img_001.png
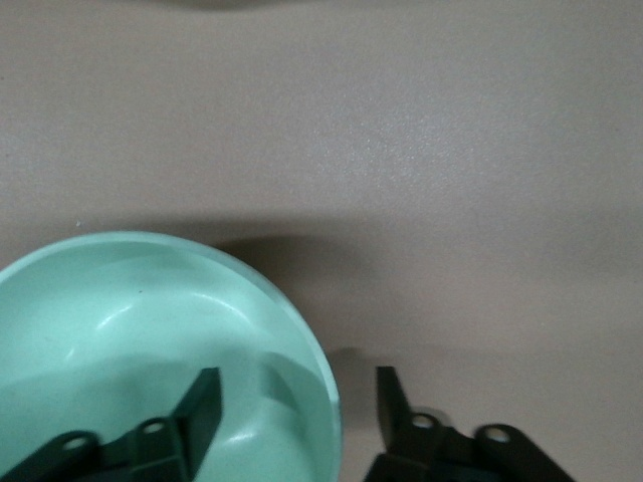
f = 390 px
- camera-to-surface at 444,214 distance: 6 inches
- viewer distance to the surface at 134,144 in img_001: 6 inches
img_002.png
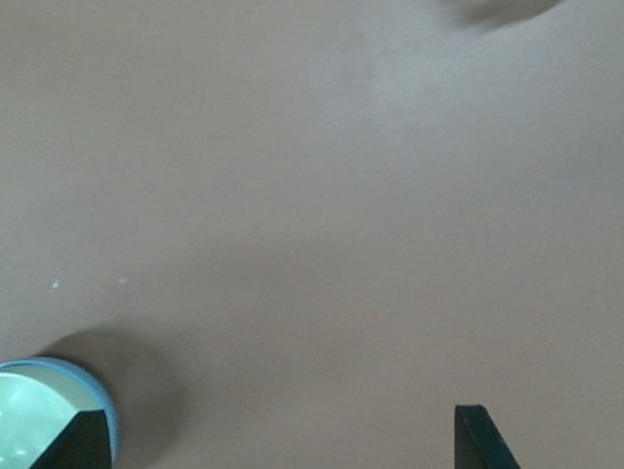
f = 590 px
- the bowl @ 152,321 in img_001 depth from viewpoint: 6 inches
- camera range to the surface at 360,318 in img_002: 20 inches
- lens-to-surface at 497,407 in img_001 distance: 7 inches
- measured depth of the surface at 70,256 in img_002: 20 inches
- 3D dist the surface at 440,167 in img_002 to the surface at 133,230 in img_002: 11 inches
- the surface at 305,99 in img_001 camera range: 6 inches
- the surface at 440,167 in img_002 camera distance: 19 inches
